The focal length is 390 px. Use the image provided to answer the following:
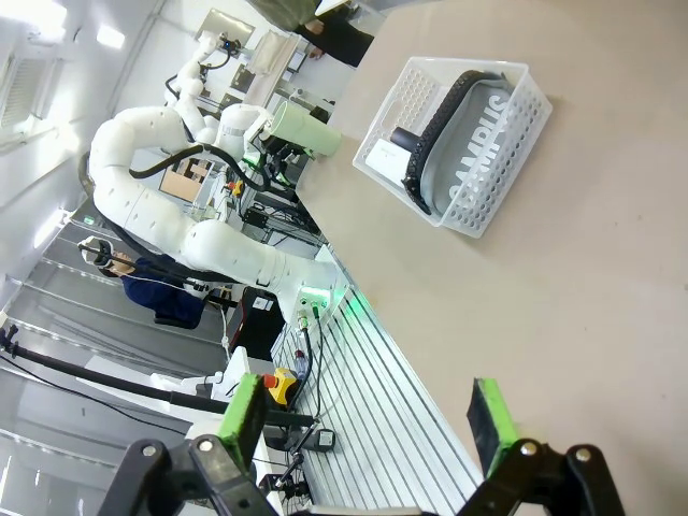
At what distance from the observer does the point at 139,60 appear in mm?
4014

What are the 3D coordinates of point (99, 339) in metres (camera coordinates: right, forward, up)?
(-2.100, 2.850, -0.628)

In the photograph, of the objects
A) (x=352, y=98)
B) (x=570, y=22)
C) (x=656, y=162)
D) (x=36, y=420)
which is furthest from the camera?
(x=36, y=420)

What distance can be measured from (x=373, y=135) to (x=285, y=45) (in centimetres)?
224.5

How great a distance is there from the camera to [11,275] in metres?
2.515

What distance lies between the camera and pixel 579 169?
13.99 inches

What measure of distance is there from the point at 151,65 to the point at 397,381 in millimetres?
5092

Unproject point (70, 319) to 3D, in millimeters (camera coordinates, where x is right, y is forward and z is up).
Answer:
(-2365, 2768, -466)

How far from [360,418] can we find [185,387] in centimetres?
64.7

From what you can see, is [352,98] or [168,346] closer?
[352,98]

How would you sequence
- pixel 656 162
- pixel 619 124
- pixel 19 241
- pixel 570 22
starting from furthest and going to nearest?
pixel 19 241
pixel 570 22
pixel 619 124
pixel 656 162

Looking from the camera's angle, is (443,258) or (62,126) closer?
(443,258)

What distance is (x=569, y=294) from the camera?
33.3 centimetres

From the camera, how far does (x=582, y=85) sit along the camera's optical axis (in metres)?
0.369

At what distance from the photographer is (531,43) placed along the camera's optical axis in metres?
0.456

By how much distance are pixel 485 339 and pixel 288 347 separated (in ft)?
2.627

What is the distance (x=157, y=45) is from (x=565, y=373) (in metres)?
5.337

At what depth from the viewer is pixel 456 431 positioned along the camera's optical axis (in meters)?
0.395

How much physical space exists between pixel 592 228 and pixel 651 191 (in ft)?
0.238

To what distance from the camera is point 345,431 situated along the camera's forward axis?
782mm

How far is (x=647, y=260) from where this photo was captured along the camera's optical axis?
269 millimetres

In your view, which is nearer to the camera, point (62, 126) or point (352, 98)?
point (352, 98)

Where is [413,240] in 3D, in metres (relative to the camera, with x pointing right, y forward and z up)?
(0.102, 0.573, 0.038)
